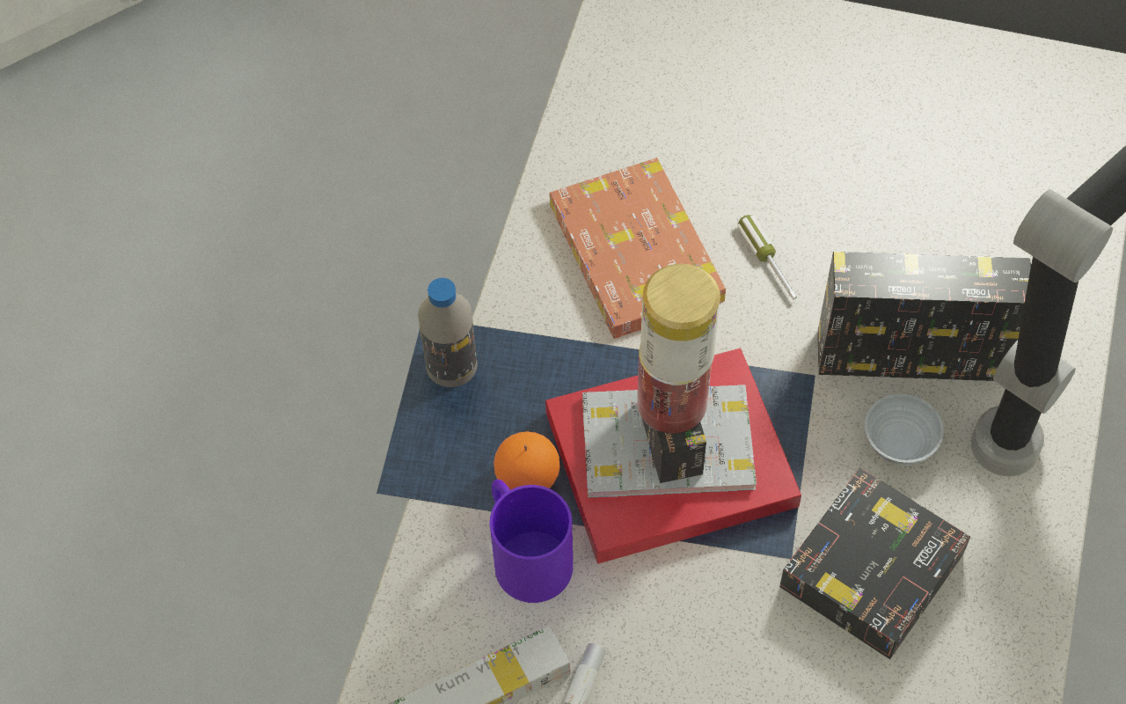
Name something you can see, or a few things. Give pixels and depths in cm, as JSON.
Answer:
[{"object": "screwdriver", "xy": [762, 247], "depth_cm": 214.7}, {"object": "bowl", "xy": [903, 429], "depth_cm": 203.9}]

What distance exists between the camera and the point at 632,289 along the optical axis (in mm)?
2114

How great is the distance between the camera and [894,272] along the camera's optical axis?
195.6 centimetres

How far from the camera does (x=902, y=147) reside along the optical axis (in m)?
2.248

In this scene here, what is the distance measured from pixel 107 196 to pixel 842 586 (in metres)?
1.651

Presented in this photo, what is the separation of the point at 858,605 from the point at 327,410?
1.181 meters

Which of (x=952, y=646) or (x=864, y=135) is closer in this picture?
(x=952, y=646)

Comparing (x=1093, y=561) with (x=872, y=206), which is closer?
(x=872, y=206)

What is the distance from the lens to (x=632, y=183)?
2.192 m

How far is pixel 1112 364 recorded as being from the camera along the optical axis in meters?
2.859

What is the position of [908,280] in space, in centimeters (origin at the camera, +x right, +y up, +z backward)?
(37.0, 7.7, -195.1)

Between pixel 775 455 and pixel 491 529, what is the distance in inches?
13.34

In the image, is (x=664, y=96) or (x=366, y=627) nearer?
(x=366, y=627)

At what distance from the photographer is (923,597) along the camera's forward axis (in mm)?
1888

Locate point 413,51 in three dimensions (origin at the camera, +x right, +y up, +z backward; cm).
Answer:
(-26.5, 53.0, -321.4)

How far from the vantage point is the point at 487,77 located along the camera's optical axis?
125.23 inches

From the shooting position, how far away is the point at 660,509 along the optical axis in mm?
1962

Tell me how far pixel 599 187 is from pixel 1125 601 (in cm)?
106.3
